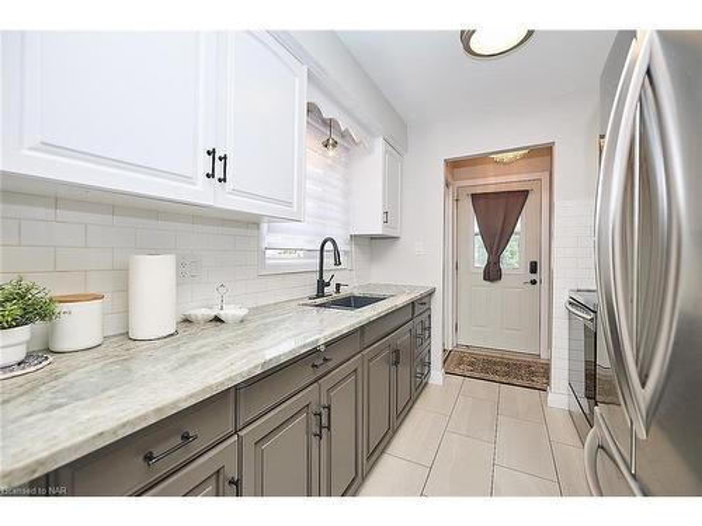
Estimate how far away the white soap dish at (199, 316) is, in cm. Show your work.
Opposite edges: (182, 317), (216, 314)
Actual size ≈ 14.6 cm
Apparent size = √((216 − 182)² + (317 − 314)²) = 34 px
Focal length ≈ 300 px
Distance = focal length × actual size / apparent size = 300 × 14.6 / 34 = 128.8 cm
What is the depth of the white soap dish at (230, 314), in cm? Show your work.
Opposite edges: (216, 315), (248, 314)
Actual size ≈ 13.8 cm
Apparent size = √((248 − 216)² + (315 − 314)²) = 32 px
Distance = focal length × actual size / apparent size = 300 × 13.8 / 32 = 129.4 cm
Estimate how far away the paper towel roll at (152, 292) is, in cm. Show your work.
Opposite edges: (152, 254), (152, 340)
Actual size ≈ 29.8 cm
Apparent size = 340 − 254 = 86 px
Distance = focal length × actual size / apparent size = 300 × 29.8 / 86 = 104.0 cm
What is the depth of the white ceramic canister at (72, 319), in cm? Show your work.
Opposite edges: (76, 293), (76, 351)
Actual size ≈ 17.4 cm
Apparent size = 351 − 293 = 58 px
Distance = focal length × actual size / apparent size = 300 × 17.4 / 58 = 90.0 cm
